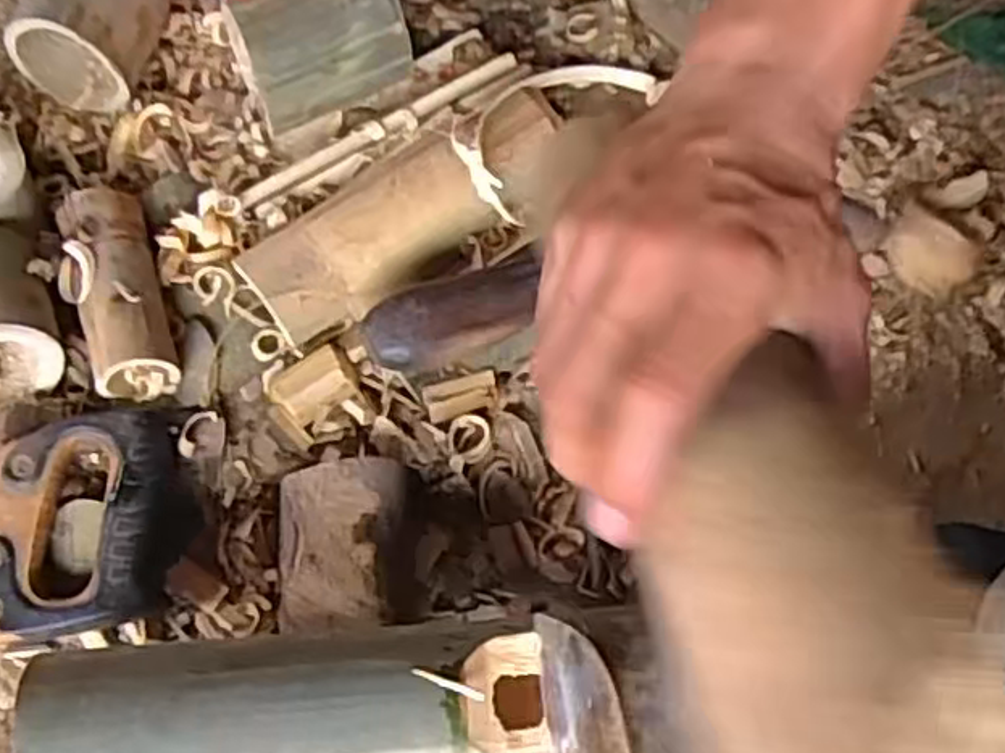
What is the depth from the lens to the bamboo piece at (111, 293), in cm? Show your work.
Opposite edges: (84, 187), (144, 402)
True size across the view ≈ 12.1 cm
Apparent size = √((144 - 84)² + (402 - 187)²) = 223 px
Focal length ≈ 1000 px
Distance from the camera = focal length × true size / apparent size = 1000 × 12.1 / 223 = 54.3 cm
